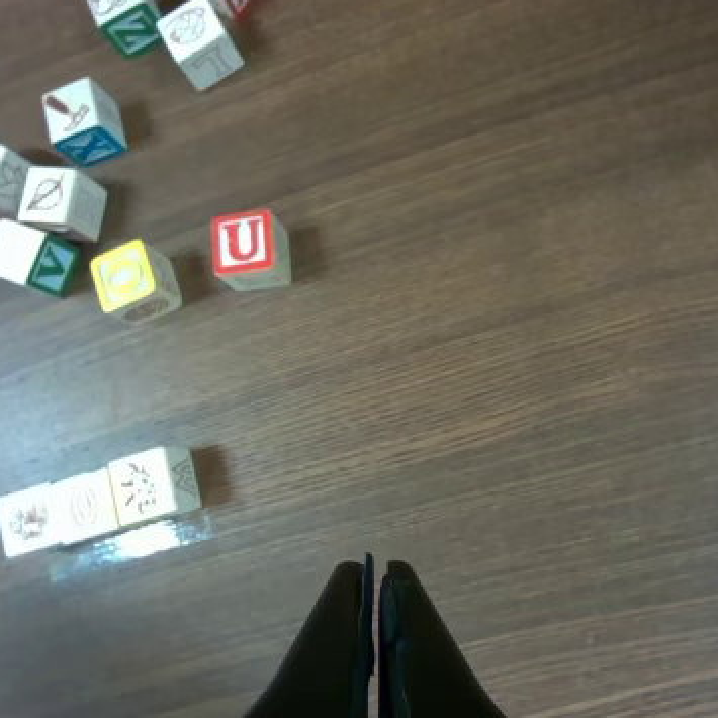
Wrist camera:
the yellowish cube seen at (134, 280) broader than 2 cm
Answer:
yes
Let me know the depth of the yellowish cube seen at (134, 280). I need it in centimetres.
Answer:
Looks like 32.1 cm.
